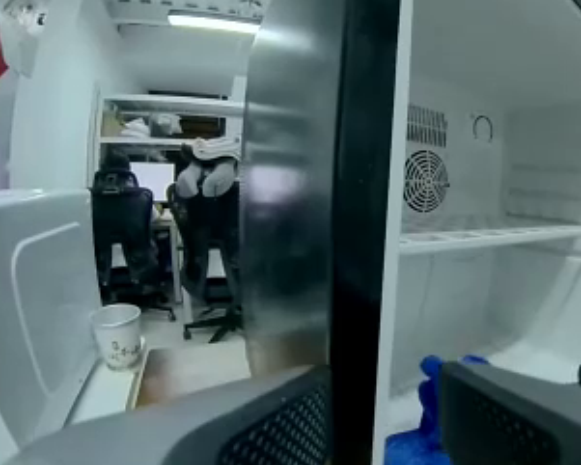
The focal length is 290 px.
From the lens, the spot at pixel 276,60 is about 15.1cm away.
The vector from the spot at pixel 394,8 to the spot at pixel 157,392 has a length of 51.8cm.
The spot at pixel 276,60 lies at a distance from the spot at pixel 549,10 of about 21.7cm.
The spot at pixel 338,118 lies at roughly 9.4cm from the camera.
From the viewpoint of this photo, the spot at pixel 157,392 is 41.6cm away.
